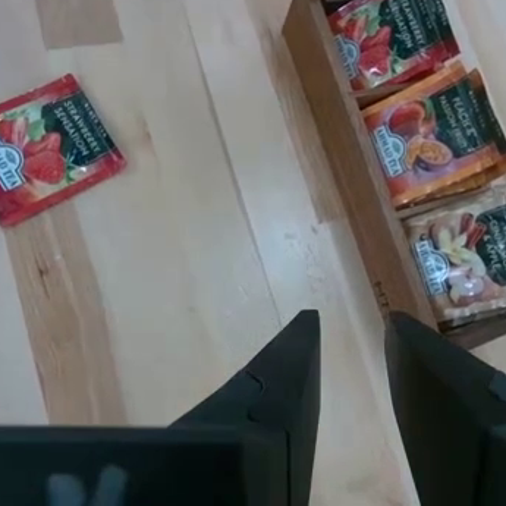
How far is the tray at (343, 118) from me, looking through this camera (meters)? No need to be exact. Leave out the unit.
=> 0.29
Going by the picture from the wrist, should the gripper shift up or shift down to point at the tray at (343, 118)?
=> up
